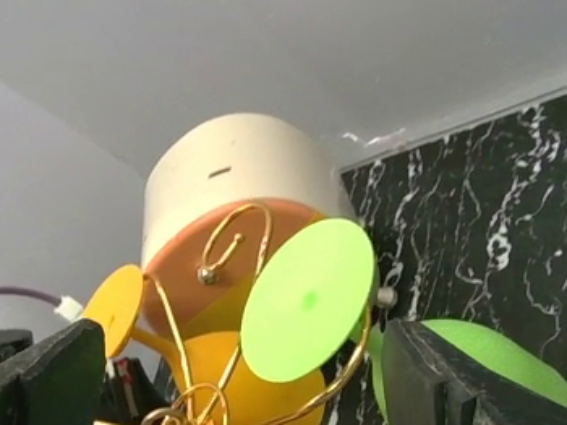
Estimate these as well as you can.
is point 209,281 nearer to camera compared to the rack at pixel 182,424 No.
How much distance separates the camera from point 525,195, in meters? About 0.654 meters.
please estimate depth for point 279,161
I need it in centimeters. About 63.2 centimeters.
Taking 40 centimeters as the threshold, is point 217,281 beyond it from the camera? Yes.
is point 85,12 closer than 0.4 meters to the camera No.
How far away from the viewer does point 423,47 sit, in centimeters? About 73.1 centimeters.
